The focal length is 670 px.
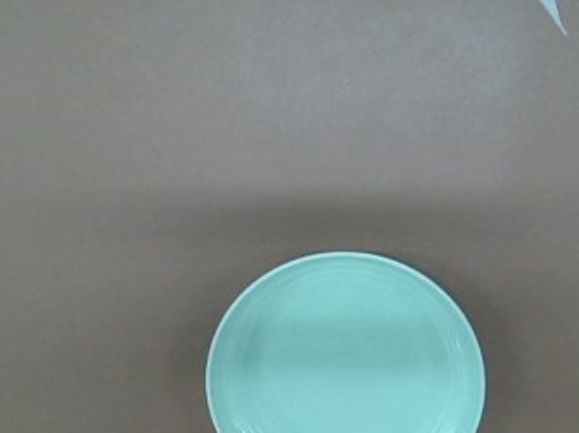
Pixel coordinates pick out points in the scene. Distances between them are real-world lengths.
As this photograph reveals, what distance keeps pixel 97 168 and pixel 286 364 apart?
197mm

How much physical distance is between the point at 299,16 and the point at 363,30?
0.044 m

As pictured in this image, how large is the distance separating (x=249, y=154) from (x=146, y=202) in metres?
0.083

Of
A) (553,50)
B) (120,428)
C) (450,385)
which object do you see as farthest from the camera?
(120,428)

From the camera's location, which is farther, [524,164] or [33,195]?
[33,195]

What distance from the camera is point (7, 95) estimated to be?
1.605 ft

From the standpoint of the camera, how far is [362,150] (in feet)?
1.540

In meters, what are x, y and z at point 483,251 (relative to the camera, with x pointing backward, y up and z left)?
(-0.470, -0.025, -0.138)

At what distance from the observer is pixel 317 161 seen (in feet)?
1.553

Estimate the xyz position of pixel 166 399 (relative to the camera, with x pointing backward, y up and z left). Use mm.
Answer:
(-510, -140, 93)

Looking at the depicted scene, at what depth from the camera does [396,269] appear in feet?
1.496

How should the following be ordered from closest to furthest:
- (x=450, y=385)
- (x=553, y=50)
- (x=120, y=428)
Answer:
(x=553, y=50)
(x=450, y=385)
(x=120, y=428)

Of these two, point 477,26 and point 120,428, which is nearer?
point 477,26

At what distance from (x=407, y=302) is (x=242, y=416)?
0.150 metres

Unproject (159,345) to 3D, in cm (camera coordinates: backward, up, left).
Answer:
(-50.5, -9.8, 9.7)

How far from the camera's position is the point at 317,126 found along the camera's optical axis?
470 mm

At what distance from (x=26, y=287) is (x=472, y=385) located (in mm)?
336

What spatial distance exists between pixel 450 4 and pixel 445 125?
3.13 inches

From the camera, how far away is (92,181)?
0.492 meters

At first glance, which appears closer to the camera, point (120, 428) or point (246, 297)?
point (246, 297)

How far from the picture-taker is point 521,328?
1.558 ft

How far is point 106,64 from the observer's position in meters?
0.479

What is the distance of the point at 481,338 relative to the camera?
18.87 inches
